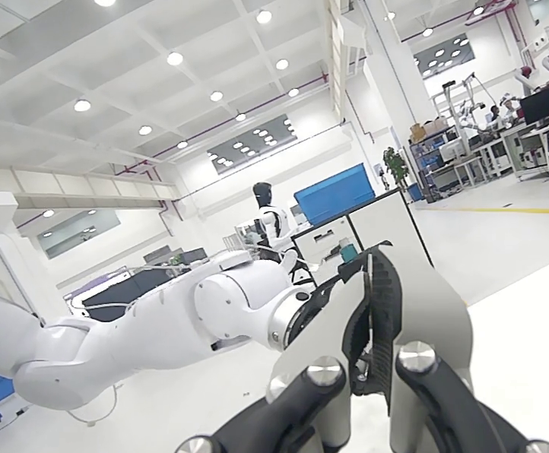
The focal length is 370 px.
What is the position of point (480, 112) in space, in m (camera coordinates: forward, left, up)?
(5.475, -3.273, 1.884)

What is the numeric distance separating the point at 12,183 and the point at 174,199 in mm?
2171

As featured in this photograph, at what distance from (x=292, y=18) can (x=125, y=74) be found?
2.14 metres

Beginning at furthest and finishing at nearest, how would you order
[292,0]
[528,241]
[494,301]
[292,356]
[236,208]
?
[236,208] → [292,0] → [528,241] → [494,301] → [292,356]

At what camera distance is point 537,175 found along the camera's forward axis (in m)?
4.50

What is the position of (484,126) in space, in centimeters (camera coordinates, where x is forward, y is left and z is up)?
(536.1, -329.6, 163.0)

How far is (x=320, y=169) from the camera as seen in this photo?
6.26 meters

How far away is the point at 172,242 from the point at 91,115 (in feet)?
7.04

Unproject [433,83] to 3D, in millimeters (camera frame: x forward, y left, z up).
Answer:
(5948, -2670, 2432)

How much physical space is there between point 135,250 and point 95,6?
145.33 inches

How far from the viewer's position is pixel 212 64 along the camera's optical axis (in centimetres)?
527.9

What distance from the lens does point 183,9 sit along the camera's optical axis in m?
4.12

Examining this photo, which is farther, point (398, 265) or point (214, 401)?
point (214, 401)

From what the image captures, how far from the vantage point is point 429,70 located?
5.93m

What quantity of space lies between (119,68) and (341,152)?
3.31 meters

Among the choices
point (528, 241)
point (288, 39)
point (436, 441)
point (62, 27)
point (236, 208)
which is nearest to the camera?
point (436, 441)

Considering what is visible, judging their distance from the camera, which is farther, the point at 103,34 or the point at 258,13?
the point at 258,13

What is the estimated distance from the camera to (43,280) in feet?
16.96

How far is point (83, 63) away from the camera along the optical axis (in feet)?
14.15

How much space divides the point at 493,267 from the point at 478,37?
499.3 centimetres

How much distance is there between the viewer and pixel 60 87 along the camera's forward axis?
14.953 feet

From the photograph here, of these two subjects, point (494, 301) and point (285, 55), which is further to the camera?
point (285, 55)

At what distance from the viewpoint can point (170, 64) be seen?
4.95 metres
